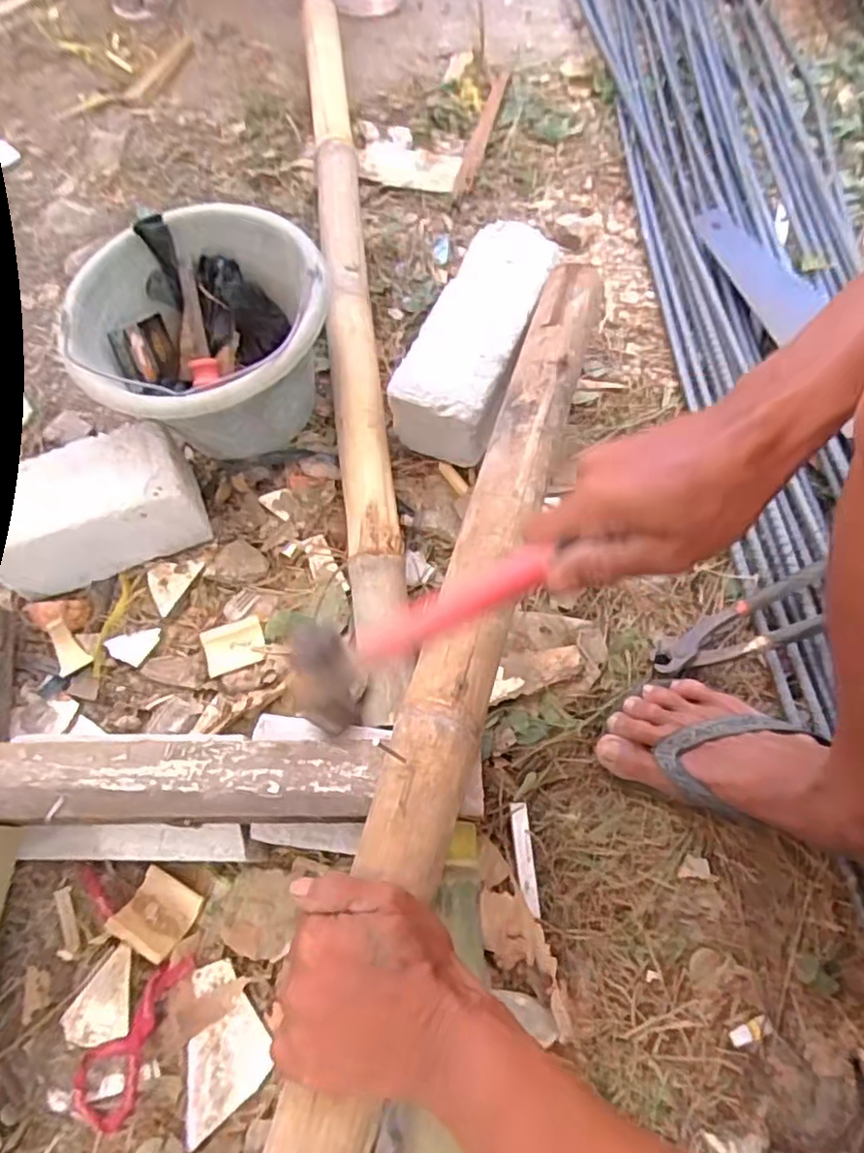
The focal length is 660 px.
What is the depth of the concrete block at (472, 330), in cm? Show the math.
Endpoints: (514, 221), (424, 456)
Physical size ≈ 27.6 cm
Apparent size = √((514 - 424)² + (456 - 221)²) = 252 px
Distance from the camera = focal length × physical size / apparent size = 660 × 27.6 / 252 = 72.3 cm
